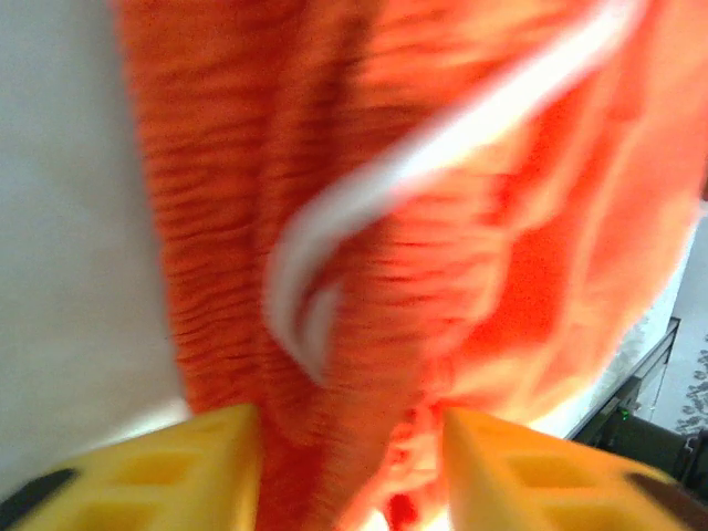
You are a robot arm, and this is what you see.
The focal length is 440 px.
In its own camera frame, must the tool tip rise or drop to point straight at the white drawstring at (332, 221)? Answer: Up.
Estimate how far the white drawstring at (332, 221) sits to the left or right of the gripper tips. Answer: 0.3 cm left.
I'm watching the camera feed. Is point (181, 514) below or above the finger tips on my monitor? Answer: Below.
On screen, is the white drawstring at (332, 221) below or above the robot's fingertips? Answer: Above.
